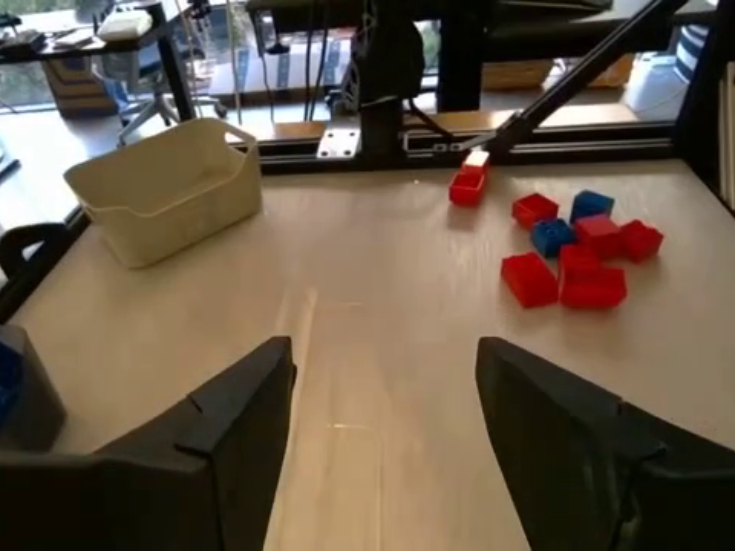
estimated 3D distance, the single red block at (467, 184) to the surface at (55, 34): 202.4 cm
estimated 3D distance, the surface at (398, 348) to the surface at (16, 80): 418.3 cm
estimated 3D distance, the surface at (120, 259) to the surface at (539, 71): 290.0 cm
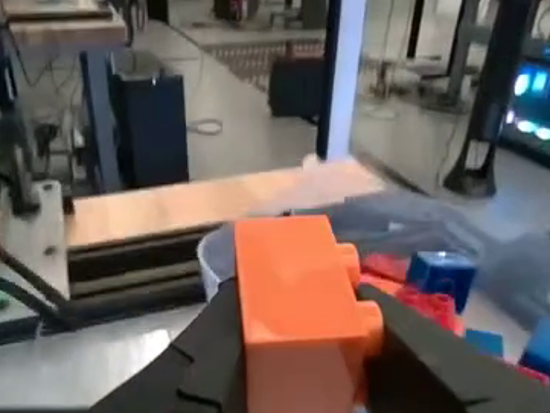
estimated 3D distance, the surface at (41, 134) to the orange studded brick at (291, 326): 248.0 cm
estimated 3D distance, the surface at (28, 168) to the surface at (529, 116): 284.1 cm
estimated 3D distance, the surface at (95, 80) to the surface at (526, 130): 223.3 cm
